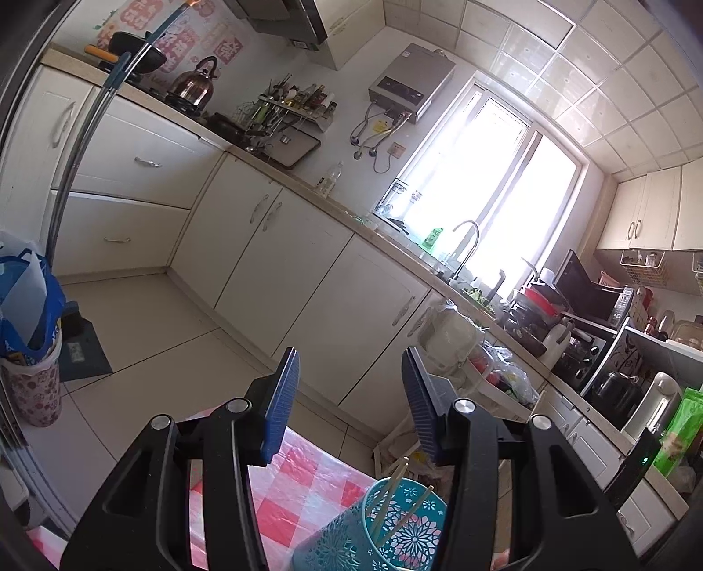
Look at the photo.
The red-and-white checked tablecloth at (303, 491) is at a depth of 30.7 centimeters.
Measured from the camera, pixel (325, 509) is 29.5 centimeters away.
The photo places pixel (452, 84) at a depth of 139.7 centimeters.
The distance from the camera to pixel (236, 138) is 127.3 centimeters.
